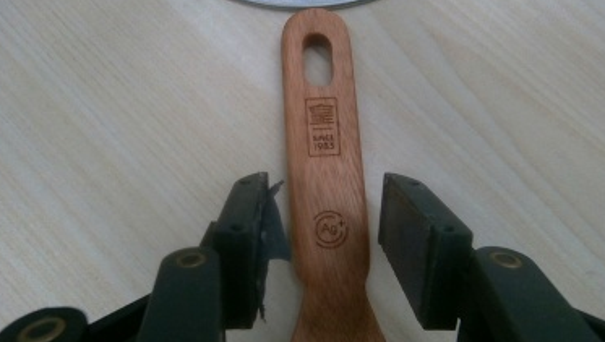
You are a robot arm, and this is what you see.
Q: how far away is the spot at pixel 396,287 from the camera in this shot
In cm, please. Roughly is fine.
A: 12
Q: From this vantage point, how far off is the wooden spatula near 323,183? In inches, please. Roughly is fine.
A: 5
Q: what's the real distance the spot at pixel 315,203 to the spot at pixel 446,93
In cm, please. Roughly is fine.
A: 7
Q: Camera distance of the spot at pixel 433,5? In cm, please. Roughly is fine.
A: 14
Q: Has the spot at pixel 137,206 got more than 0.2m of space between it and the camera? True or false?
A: False.
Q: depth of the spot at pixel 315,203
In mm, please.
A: 116
